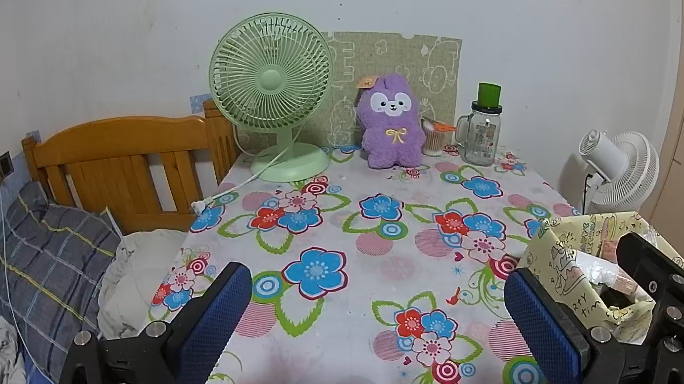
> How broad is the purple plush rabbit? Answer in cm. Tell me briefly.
roughly 12.5 cm
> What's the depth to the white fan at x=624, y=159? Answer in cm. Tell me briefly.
Roughly 69.0 cm.
